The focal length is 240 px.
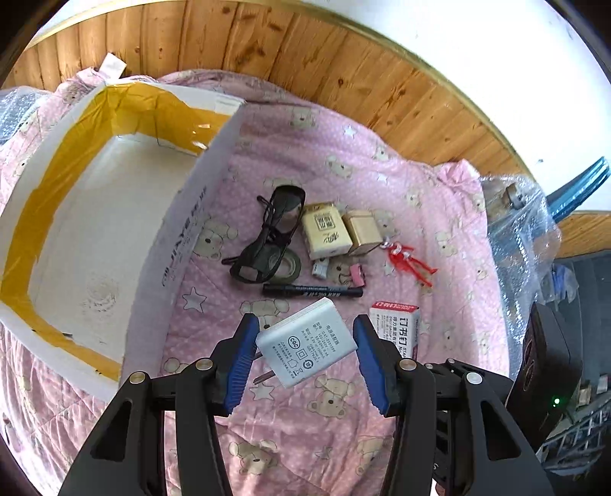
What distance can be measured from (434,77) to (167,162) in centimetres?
47.7

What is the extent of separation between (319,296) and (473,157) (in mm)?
529

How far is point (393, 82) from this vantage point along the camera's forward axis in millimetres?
319

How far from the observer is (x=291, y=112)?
0.360 metres

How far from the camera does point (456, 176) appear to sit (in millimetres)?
465

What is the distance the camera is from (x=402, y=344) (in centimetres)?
15.1

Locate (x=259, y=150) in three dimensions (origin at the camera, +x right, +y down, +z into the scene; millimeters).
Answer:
(-72, -171, 337)

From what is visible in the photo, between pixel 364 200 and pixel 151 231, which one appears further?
pixel 364 200

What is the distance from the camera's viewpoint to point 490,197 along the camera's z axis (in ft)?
1.546

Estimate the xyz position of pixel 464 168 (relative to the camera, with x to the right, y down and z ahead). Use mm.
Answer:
(380, -215, 436)

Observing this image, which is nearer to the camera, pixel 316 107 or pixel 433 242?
pixel 316 107

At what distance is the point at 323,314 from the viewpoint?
0.354 ft

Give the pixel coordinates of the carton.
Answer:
(76, 236)

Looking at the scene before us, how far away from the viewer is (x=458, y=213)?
1.604 feet

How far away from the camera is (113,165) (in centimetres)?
24.1

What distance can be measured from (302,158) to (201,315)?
0.281 meters

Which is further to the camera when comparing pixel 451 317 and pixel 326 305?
pixel 451 317

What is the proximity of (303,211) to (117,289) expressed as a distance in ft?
0.845
